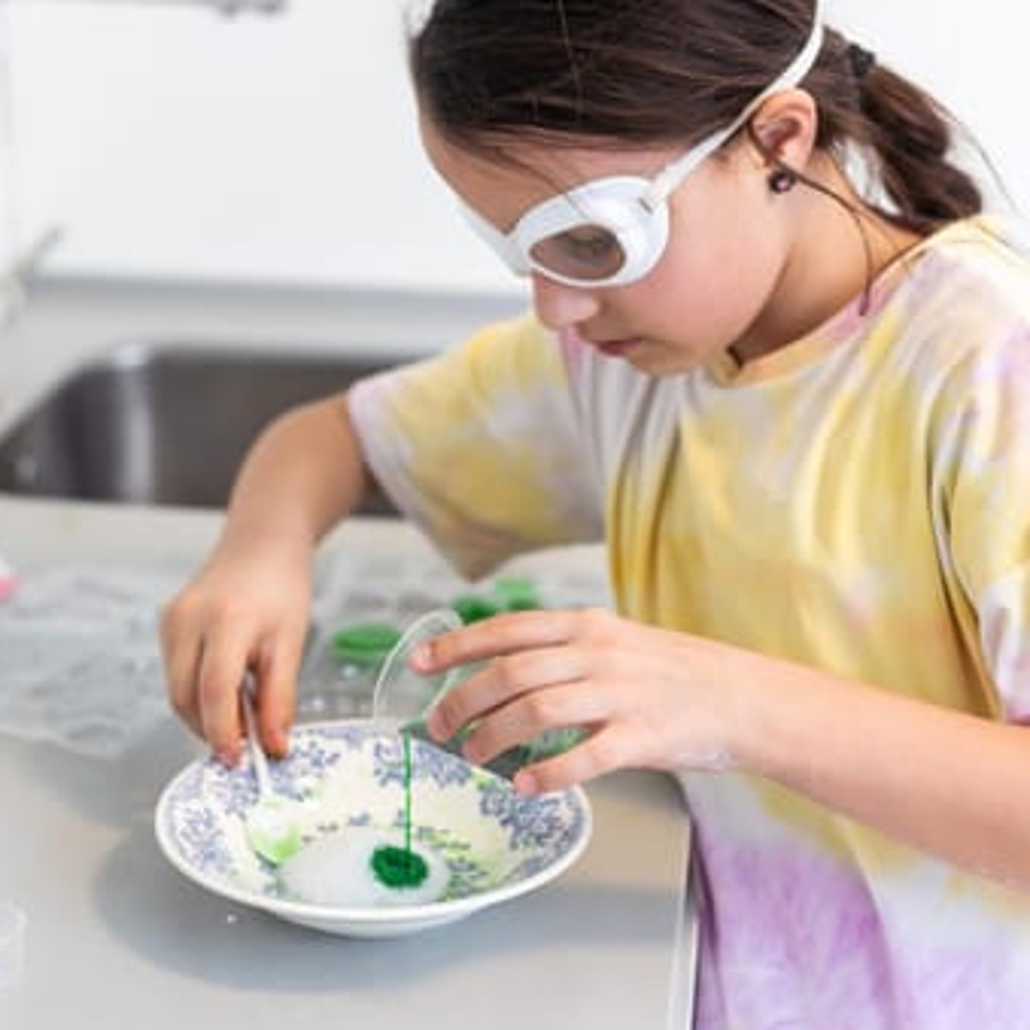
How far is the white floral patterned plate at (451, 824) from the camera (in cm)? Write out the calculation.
Edge pixels: (184, 766), (550, 882)
Real span ≈ 20.2 cm
Apparent span = √((550 - 184)² + (882 - 766)²) = 384 px
Focal length ≈ 2070 px
Distance from the camera = focal length × real span / apparent span = 2070 × 20.2 / 384 = 108.9 cm
